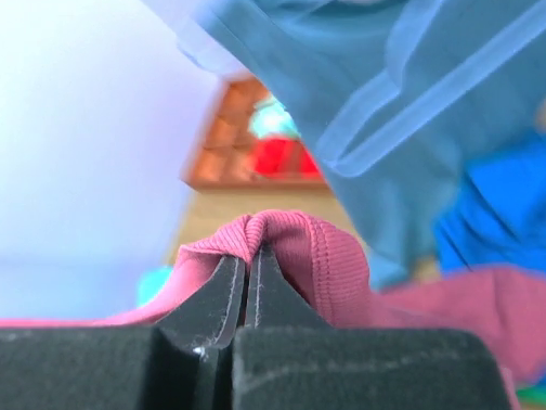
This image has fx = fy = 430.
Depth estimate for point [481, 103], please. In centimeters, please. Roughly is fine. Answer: 44 cm
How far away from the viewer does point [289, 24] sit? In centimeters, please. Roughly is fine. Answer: 37 cm
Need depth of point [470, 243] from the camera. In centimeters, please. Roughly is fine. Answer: 48 cm
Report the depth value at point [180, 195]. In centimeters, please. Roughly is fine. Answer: 95 cm
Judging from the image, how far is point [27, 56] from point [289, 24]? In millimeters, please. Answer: 547 mm
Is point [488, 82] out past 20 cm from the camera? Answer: Yes
